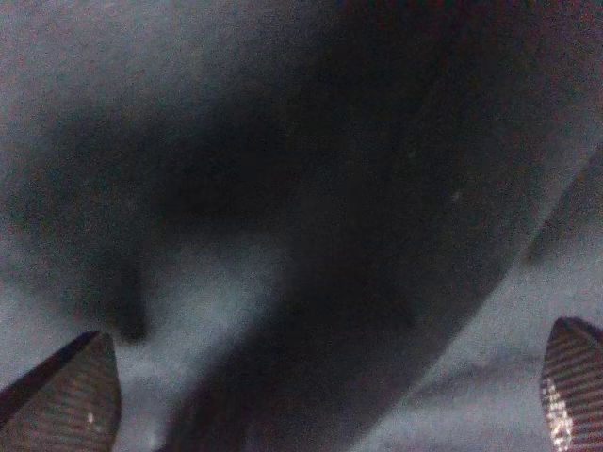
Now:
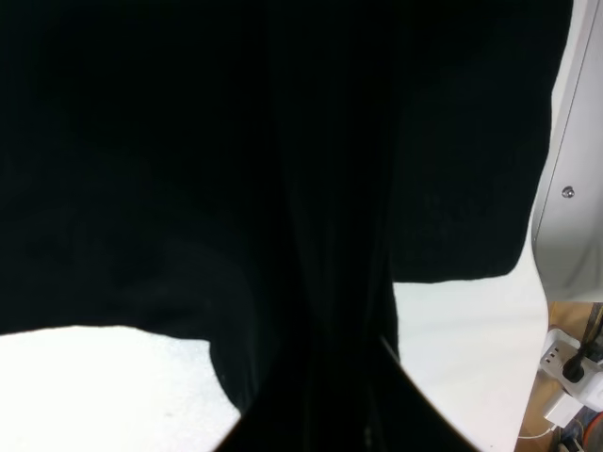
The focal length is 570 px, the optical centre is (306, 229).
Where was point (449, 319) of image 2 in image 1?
out of view
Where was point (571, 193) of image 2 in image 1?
out of view
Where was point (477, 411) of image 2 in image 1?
out of view
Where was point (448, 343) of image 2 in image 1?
out of view
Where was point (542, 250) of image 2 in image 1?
out of view
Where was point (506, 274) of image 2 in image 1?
out of view
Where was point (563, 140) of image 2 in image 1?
out of view
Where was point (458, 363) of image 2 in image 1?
out of view
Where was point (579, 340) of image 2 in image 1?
out of view
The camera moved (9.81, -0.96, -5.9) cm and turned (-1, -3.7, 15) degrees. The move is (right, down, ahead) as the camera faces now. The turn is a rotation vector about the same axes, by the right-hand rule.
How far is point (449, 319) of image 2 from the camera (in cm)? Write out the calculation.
In image 1: out of view, so can't triangulate
Estimated depth ≈ 25.8 cm
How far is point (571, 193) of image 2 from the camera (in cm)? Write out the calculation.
In image 1: out of view, so can't triangulate
Estimated depth ≈ 38.4 cm
